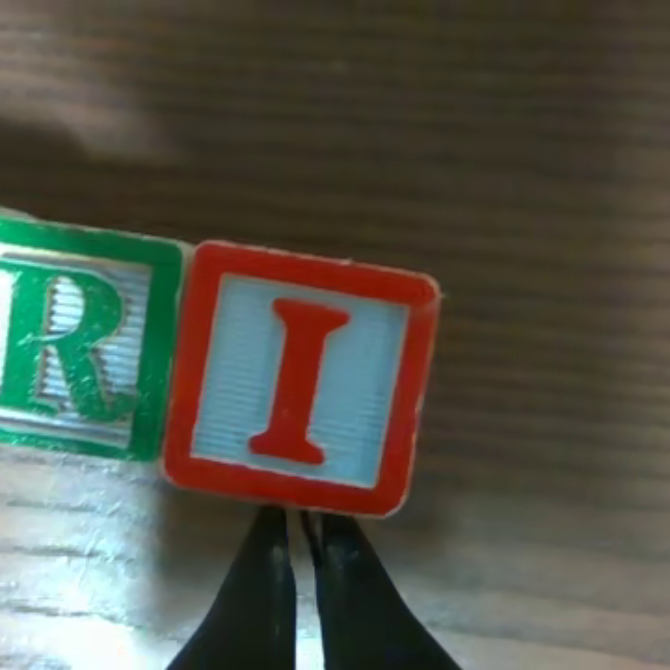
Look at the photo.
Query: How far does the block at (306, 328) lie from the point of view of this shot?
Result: The block at (306, 328) sits about 0.072 meters away.
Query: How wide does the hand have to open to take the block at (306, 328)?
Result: 0.029 meters
